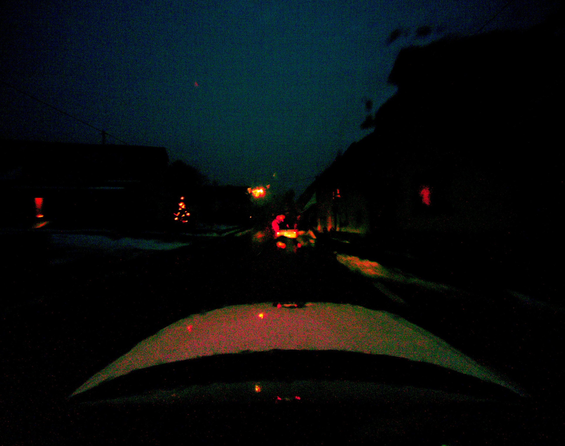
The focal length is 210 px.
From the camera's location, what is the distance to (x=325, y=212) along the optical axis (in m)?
25.3

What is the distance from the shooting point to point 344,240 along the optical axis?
14.5 meters

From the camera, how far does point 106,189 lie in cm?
1853

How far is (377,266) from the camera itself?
6.24m

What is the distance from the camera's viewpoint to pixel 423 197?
10849mm

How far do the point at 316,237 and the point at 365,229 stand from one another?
4.85 m

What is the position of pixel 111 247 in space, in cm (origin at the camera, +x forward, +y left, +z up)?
(1122, 928, -134)

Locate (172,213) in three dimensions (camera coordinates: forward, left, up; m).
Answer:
(29.69, 16.03, 1.09)

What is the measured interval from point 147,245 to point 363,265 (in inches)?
483

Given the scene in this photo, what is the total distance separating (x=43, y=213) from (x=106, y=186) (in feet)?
18.3

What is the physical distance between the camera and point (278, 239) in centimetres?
1567

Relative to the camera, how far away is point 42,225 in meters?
18.5

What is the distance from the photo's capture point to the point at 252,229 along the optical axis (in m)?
34.0

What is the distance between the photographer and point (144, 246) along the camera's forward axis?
12338mm

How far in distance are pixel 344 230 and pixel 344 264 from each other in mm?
11837

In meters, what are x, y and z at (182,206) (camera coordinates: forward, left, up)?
(25.43, 12.49, 1.76)
